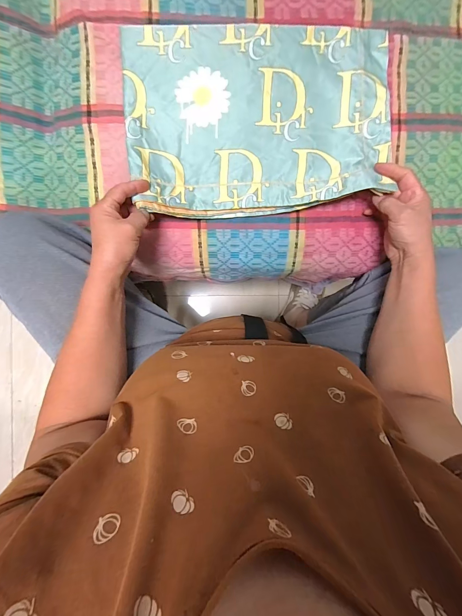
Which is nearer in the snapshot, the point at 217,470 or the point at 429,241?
the point at 217,470

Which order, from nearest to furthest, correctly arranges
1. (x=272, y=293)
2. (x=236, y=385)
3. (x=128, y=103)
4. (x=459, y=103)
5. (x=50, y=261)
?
1. (x=236, y=385)
2. (x=50, y=261)
3. (x=128, y=103)
4. (x=459, y=103)
5. (x=272, y=293)

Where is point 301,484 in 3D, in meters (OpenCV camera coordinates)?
(0.049, 0.123, 0.194)

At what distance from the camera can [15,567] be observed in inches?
5.36

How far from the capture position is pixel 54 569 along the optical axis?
0.145m

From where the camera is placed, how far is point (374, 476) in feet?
0.628

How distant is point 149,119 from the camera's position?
43.4cm

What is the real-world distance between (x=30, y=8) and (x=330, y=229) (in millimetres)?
604

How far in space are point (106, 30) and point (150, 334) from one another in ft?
1.563

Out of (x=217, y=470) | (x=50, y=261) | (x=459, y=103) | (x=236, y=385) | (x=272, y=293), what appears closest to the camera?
(x=217, y=470)

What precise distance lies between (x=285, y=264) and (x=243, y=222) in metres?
0.108

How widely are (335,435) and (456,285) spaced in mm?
350

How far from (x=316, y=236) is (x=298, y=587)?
444 millimetres

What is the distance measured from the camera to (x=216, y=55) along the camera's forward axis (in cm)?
43.6

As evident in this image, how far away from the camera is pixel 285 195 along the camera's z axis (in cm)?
44.4

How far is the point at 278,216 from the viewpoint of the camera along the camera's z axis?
47.5 centimetres

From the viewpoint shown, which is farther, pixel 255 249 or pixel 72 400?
pixel 255 249

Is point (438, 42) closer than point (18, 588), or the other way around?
point (18, 588)

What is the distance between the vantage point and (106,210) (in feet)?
1.171

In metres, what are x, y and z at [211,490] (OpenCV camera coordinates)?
(-0.013, 0.124, 0.190)

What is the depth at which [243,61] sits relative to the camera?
1.433 feet

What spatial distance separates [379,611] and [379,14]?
0.718m

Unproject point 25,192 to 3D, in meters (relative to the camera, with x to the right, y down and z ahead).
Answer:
(-0.339, -0.190, 0.460)
